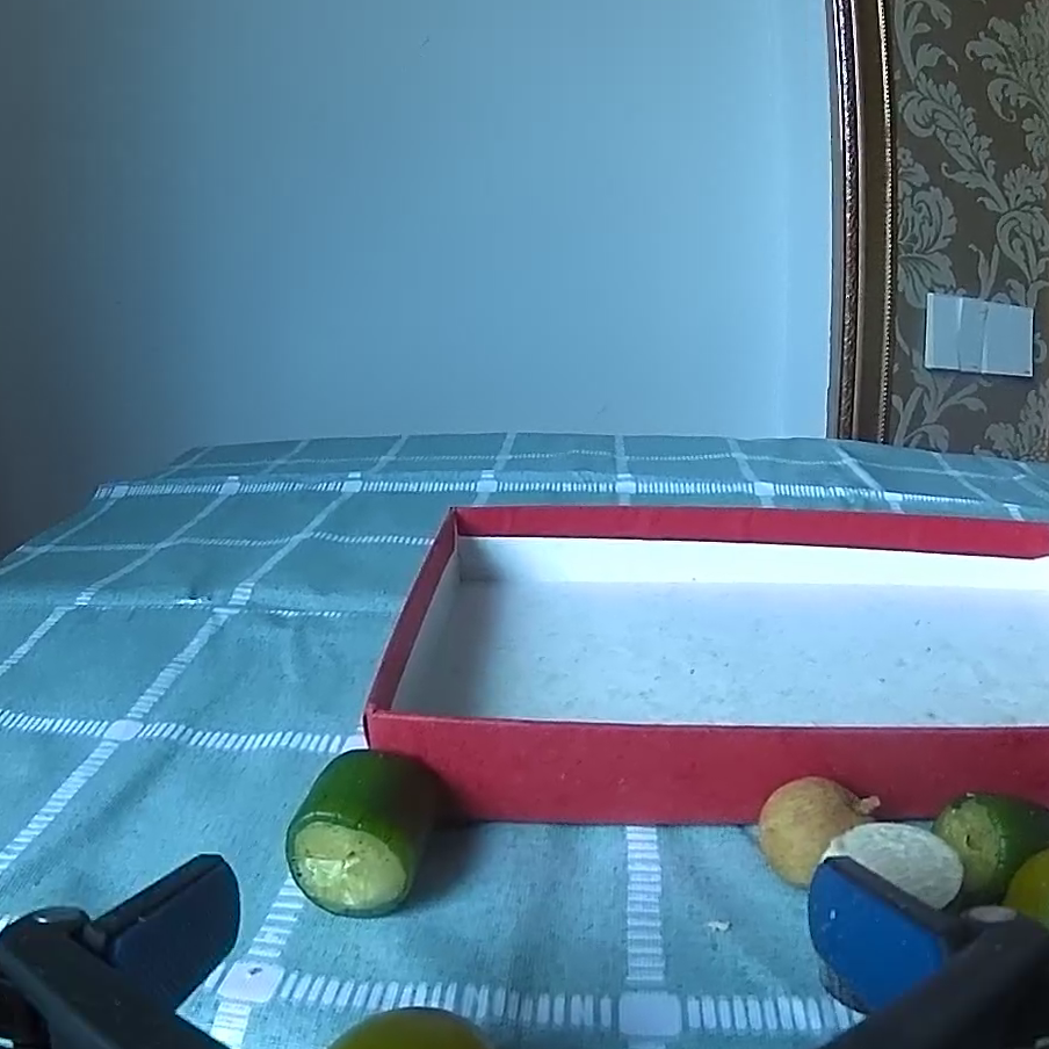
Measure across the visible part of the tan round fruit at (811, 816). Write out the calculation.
Actual size ≈ 2.7 cm
Edge pixels: (766, 864), (841, 785)
Size in pixels = √((841 - 766)² + (864 - 785)²) = 109 px
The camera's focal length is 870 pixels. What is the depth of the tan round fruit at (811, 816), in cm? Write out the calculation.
Distance = focal length · actual size / size in pixels = 870 · 2.7 / 109 = 21.6 cm
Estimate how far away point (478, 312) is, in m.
0.838
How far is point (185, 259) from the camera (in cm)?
76.1
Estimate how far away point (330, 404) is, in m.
0.850
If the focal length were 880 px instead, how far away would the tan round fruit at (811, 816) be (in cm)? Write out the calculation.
Distance = focal length · actual size / size in pixels = 880 · 2.7 / 109 = 21.8 cm
